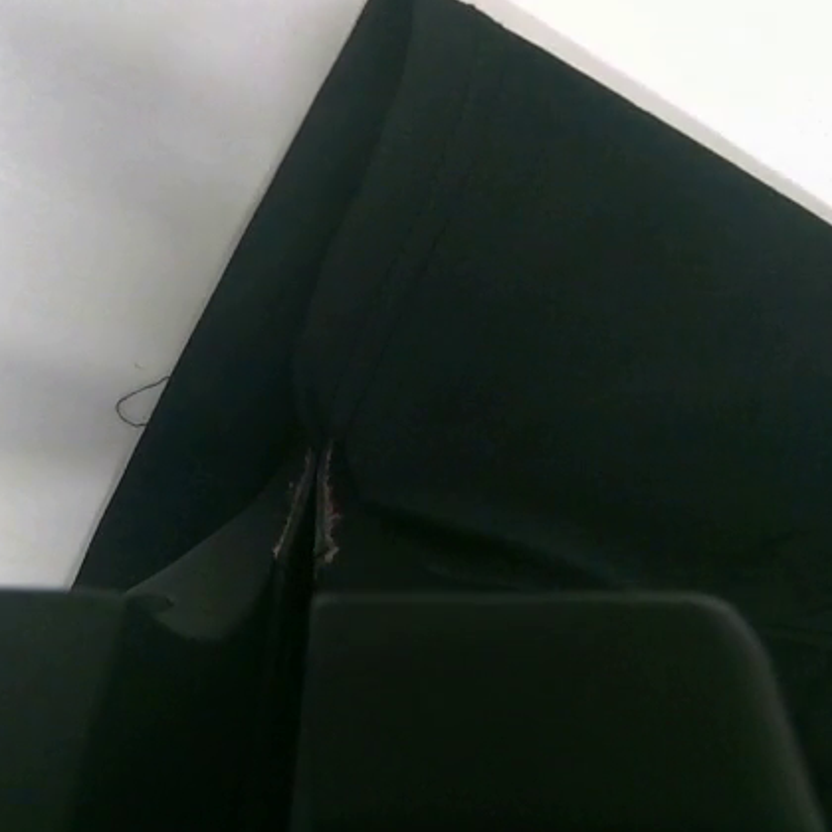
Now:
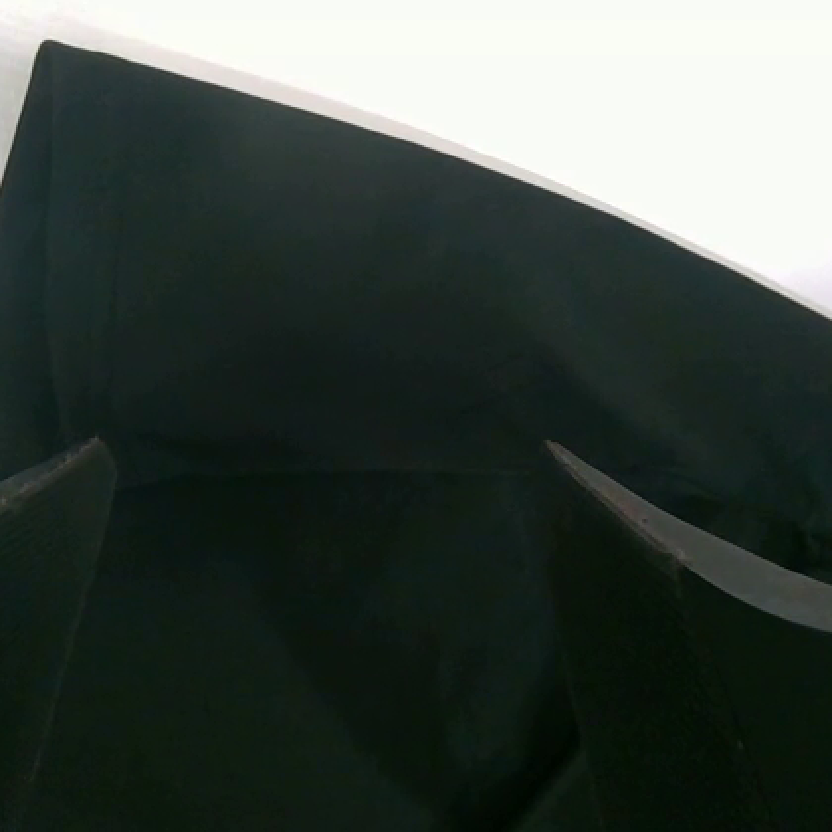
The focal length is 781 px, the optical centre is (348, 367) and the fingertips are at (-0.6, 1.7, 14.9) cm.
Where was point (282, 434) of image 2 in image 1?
[524, 549]
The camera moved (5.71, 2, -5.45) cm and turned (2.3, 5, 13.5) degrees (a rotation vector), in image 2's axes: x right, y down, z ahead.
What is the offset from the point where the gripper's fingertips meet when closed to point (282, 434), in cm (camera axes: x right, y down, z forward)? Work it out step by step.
Match in image 1: (524, 549)
Lens distortion: small
Corrected for the turn = (524, 549) rotated by (-2.3, -5, -13.5) degrees = (496, 541)
Shift in x = 496 - 282 = 214 px
Pixels from centre = 496 - 348 = 148 px
Depth = (focal length * move right - pixels from centre * move ahead) / shift = (781 * 5.71 - 148 * (-5.45)) / 214 = (4459.51 - (-806.6)) / 214 = 5266.11 / 214 = 24.6 cm
Right of the camera = (x - centre x) * depth / focal length = (282 - 348) * 24.6 / 781 = -2.1 cm
Down from the camera = (y - centre y) * depth / focal length = (434 - 367) * 24.6 / 781 = 2.1 cm
Offset = (right, down, depth) - fingertips = (-2.1, 2.1, 24.6) - (-0.6, 1.7, 14.9) = (-1.5, 0.4, 9.7) cm
Between the fingers? no
